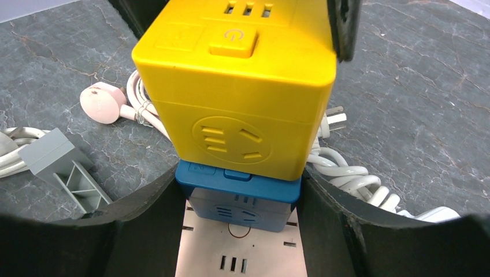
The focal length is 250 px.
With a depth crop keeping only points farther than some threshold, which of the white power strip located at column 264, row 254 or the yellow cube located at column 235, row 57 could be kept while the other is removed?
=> the white power strip
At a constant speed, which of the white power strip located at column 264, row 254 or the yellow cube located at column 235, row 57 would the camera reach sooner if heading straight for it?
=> the yellow cube
